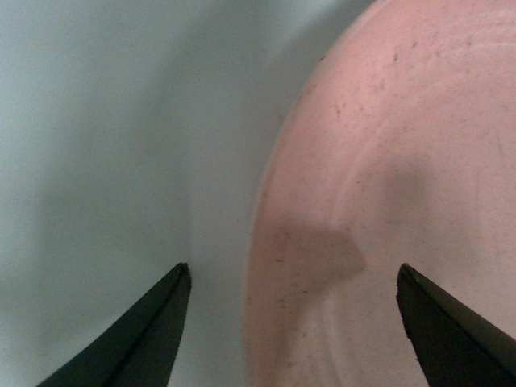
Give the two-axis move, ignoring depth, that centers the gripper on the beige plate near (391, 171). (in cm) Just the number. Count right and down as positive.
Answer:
[3.7, -2.3]
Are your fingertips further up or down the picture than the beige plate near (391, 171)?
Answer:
down
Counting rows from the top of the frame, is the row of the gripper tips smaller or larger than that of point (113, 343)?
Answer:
smaller
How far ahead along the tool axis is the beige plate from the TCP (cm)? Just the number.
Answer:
2.2
